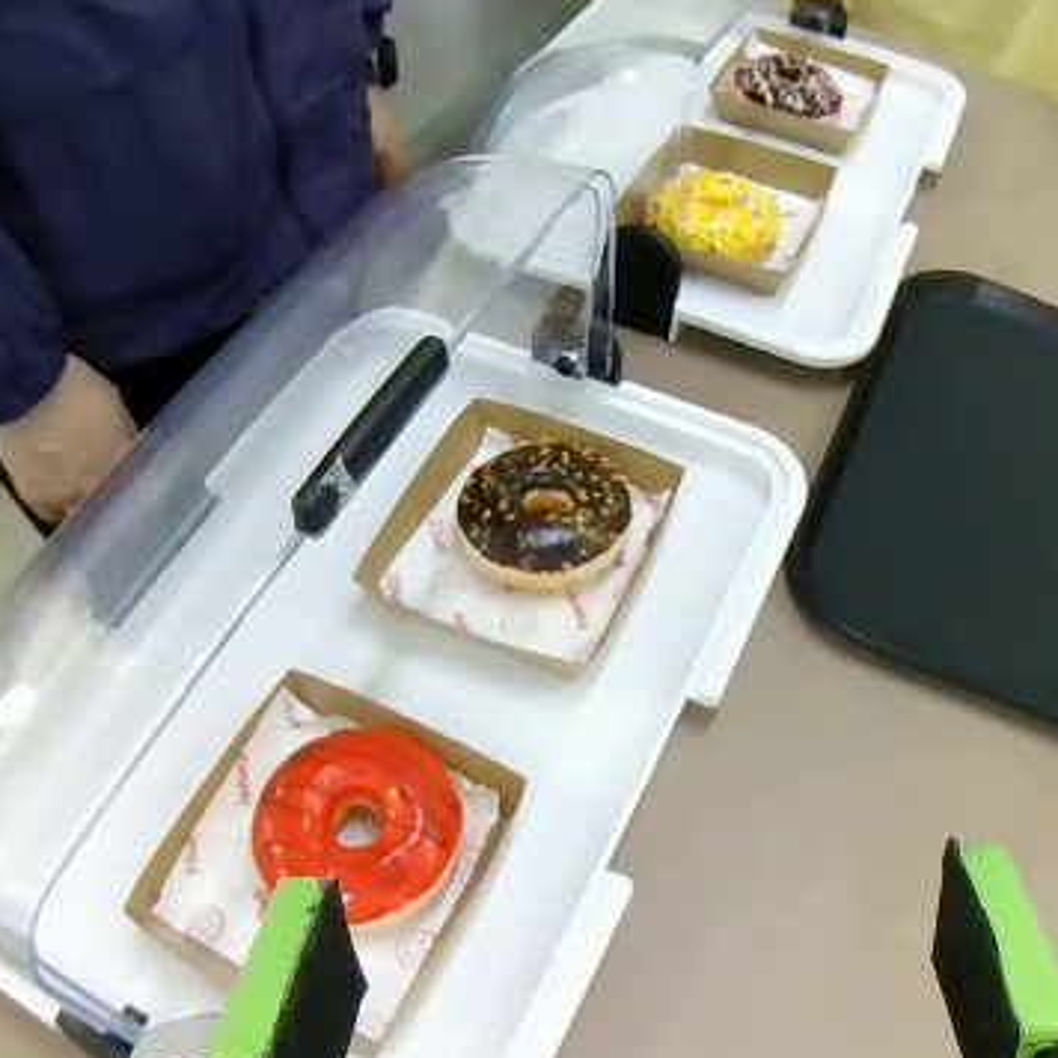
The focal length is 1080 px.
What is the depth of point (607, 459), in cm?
60.7
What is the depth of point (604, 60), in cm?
64.0
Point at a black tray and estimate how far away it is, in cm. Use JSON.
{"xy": [1014, 533], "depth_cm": 61.2}
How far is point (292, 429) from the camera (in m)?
0.63
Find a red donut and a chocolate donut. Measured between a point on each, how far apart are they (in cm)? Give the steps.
Red donut: pixel (378, 783), depth ≈ 47.5 cm
Chocolate donut: pixel (545, 509), depth ≈ 57.5 cm
Difference across the image ≈ 14.7 cm
Depth difference = 57.5 - 47.5 = 10.0 cm
Total distance = √(difference across the image² + depth difference²) = √(14.7² + 10.0²) = 17.8 cm
